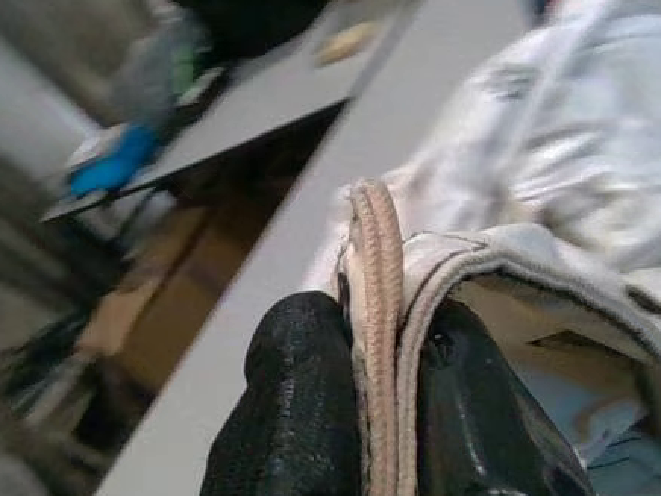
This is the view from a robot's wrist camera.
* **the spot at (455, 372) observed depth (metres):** 0.066
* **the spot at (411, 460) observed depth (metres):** 0.066
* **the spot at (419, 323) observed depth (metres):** 0.074
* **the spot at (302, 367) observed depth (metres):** 0.067
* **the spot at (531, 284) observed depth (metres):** 0.093
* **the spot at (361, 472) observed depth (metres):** 0.060
